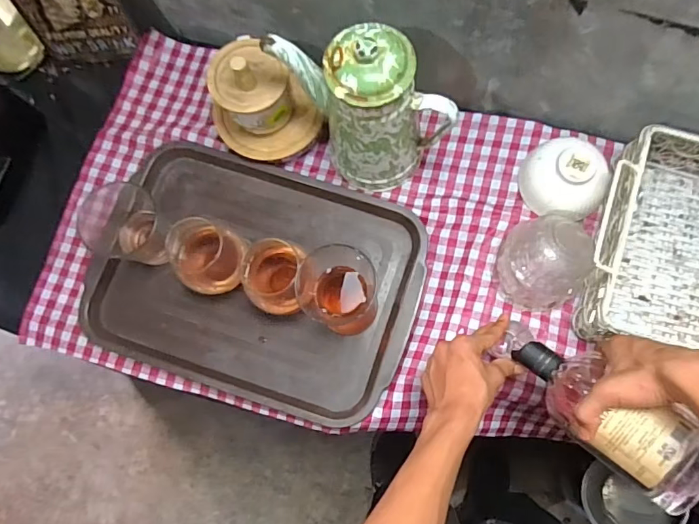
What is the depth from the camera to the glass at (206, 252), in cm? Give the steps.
Edges: (166, 250), (247, 250)
Physical size parallel to the image plane ≈ 10.2 cm
Size in the image = 247 - 166 = 81 px
Focal length ≈ 480 px
Depth = focal length · physical size / size in the image = 480 · 10.2 / 81 = 60.4 cm
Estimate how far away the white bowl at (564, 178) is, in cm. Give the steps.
Edges: (517, 178), (610, 178)
Physical size parallel to the image plane ≈ 11.9 cm
Size in the image = 610 - 517 = 93 px
Depth = focal length · physical size / size in the image = 480 · 11.9 / 93 = 61.4 cm
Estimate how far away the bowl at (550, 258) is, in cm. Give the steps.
Edges: (494, 263), (593, 263)
Physical size parallel to the image plane ≈ 12.0 cm
Size in the image = 593 - 494 = 99 px
Depth = focal length · physical size / size in the image = 480 · 12.0 / 99 = 58.2 cm
